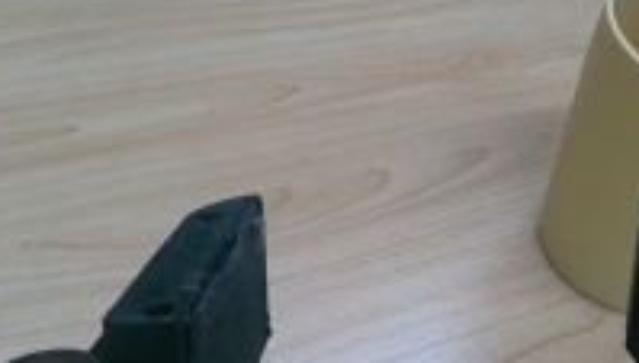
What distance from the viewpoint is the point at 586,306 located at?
25.4 centimetres

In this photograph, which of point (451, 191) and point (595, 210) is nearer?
point (595, 210)

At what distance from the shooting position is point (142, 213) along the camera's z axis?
271mm

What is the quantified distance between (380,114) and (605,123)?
12.7 cm

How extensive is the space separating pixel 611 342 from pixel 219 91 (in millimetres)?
198

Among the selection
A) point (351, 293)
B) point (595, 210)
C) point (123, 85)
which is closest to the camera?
point (595, 210)

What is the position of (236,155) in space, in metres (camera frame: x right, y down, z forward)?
(-0.034, -0.011, 0.297)

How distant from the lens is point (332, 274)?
25.7 centimetres

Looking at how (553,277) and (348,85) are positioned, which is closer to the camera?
(553,277)

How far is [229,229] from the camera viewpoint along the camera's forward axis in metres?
0.090

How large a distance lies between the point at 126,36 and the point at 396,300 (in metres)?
0.189

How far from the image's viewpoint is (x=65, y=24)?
350 mm

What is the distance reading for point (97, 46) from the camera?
1.112ft

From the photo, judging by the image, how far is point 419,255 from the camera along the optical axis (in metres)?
0.266

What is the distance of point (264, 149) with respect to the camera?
0.300 metres

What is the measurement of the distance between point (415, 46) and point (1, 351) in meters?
0.235

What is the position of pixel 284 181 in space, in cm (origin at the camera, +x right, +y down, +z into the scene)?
(-1.4, 0.0, 28.8)

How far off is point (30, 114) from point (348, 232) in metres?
0.144

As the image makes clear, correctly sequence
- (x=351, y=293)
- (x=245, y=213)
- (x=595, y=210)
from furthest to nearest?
(x=351, y=293) > (x=595, y=210) > (x=245, y=213)

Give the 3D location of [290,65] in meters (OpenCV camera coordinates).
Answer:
(-0.013, -0.055, 0.341)

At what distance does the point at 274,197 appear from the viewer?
281 mm

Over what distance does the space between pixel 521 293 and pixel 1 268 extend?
0.186 meters

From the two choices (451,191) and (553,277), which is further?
(451,191)
